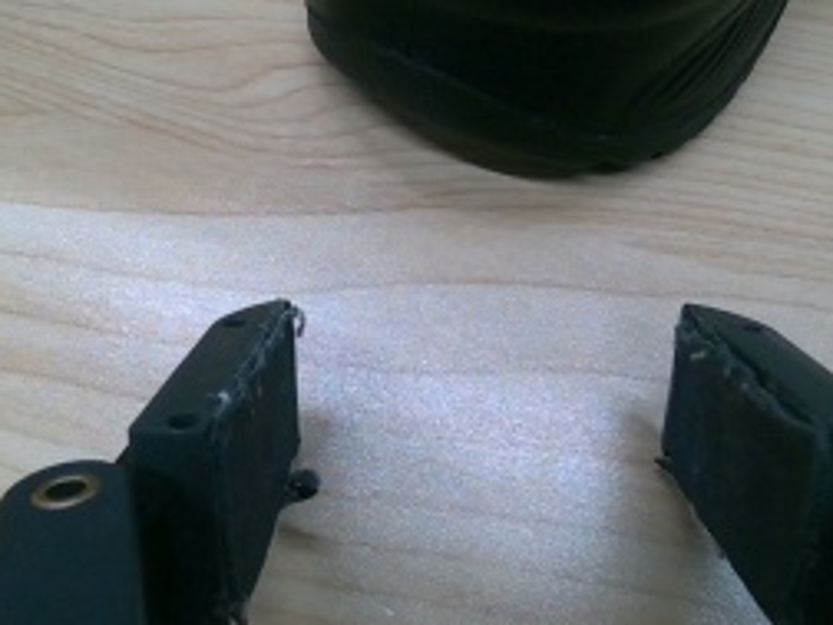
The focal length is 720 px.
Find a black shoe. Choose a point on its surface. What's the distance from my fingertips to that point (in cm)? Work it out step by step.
Where the fingertips would meet: pixel (482, 375), depth ~ 11.2 cm
Black shoe: pixel (560, 47), depth ~ 11.3 cm
Forward = object depth - fingertip depth = 11.3 - 11.2 = 0.1 cm
Right of the fingertips ~ 1.2 cm
Down from the fingertips ~ -5.1 cm
Total distance = sqrt(forward**2 + right**2 + down**2) = sqrt(0.1**2 + 1.2**2 + (-5.1)**2) = 5.2 cm
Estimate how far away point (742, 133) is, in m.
0.140
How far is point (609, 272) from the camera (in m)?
0.124
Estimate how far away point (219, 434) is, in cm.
6.5
